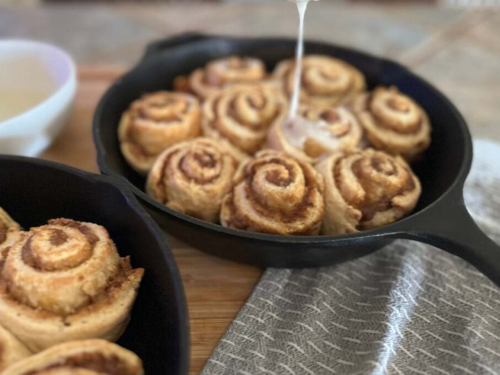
Q: Camera distance of the skillet handle at pixel (173, 42) in mm?
A: 682
